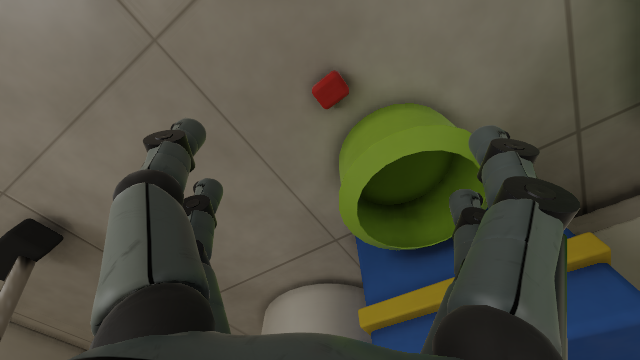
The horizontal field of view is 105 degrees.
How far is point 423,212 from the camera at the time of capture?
1.882ft

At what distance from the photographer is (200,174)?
0.58 metres

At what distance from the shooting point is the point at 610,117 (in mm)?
507

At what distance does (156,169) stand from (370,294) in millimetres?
523

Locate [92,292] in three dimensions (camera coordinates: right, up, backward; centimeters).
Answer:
(-78.3, -38.7, -85.4)

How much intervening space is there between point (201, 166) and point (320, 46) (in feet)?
1.21

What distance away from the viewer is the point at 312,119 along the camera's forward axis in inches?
20.04

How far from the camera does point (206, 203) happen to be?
12.6cm

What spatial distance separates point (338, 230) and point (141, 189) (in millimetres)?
641

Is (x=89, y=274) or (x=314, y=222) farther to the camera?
(x=89, y=274)

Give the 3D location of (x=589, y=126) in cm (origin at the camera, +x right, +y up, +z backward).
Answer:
(56.2, 11.2, -51.8)

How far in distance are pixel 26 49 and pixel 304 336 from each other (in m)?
0.70

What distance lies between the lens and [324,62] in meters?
0.45

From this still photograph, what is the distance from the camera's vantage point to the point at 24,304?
0.90 meters

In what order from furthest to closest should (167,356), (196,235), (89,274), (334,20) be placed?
(89,274) → (334,20) → (196,235) → (167,356)

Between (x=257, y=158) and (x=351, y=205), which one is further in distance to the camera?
(x=257, y=158)

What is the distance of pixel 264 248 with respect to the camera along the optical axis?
728mm

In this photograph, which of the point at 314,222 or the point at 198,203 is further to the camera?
the point at 314,222

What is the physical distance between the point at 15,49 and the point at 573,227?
1229 millimetres

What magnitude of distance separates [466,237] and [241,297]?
92.1 cm

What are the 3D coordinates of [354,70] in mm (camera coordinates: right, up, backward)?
(64, 202, -457)

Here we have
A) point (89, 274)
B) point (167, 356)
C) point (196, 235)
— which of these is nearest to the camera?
point (167, 356)

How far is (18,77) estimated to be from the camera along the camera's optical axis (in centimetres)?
46.4
